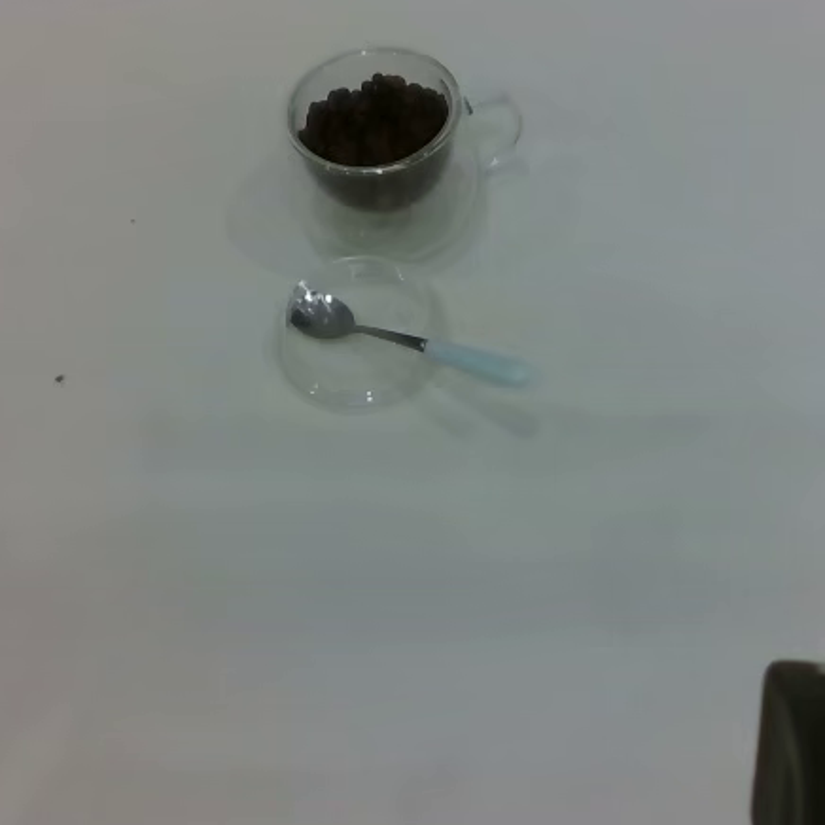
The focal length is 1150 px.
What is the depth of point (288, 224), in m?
0.623
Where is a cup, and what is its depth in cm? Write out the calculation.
Location: (369, 190)
Opposite edges: (368, 47), (433, 188)
Size in the image = √((433 - 368)² + (188 - 47)²) = 155 px
Actual size ≈ 8.0 cm
Depth = focal length · actual size / size in the image = 1150 · 8.0 / 155 = 59.4 cm
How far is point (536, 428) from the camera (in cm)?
54.7
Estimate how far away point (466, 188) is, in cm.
62.9
